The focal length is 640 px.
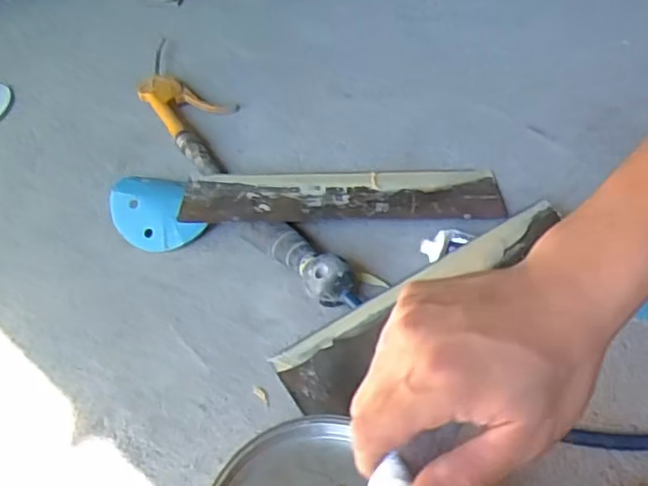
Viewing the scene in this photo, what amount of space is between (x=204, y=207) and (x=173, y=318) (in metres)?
0.120

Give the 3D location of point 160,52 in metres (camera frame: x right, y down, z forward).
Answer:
(-0.224, -0.261, 0.871)

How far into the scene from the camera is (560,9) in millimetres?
911

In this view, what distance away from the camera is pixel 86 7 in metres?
0.986

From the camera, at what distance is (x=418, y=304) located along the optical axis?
0.300 metres

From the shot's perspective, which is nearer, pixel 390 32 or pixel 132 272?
pixel 132 272

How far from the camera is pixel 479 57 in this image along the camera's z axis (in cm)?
83.9

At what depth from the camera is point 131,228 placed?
26.59 inches

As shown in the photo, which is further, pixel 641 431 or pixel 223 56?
pixel 223 56

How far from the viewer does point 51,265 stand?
2.176 ft

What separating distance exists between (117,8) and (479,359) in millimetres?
874

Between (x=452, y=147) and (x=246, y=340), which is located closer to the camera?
(x=246, y=340)

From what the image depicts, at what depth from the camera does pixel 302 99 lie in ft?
2.633

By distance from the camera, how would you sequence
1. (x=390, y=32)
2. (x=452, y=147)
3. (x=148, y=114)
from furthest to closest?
(x=390, y=32), (x=148, y=114), (x=452, y=147)

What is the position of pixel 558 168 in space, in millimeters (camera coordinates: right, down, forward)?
(257, -81, 698)

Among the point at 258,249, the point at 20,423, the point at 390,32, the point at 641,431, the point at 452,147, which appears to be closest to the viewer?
the point at 641,431

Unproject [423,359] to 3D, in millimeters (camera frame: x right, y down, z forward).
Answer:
(43, 51, 276)

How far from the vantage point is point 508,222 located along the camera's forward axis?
2.026ft

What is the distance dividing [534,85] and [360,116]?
0.220 m

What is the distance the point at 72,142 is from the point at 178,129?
5.60 inches

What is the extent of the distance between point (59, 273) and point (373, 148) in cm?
36.8

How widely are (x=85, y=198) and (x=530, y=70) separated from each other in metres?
0.568

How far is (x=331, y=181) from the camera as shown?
692mm
